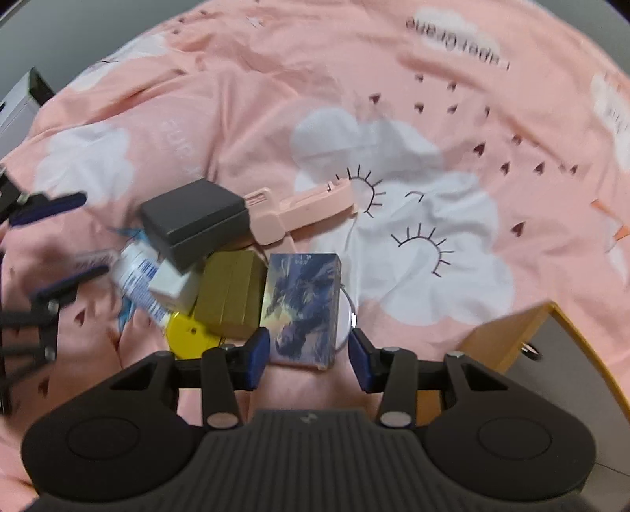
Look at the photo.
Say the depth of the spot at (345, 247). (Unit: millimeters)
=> 257 millimeters
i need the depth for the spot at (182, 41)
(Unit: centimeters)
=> 30.5 centimeters
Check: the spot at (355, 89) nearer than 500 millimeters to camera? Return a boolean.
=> True
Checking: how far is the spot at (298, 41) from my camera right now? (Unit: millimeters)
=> 298 millimeters
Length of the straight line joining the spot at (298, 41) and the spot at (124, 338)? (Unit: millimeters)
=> 401 millimeters
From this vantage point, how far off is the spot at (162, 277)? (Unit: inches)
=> 8.6 inches
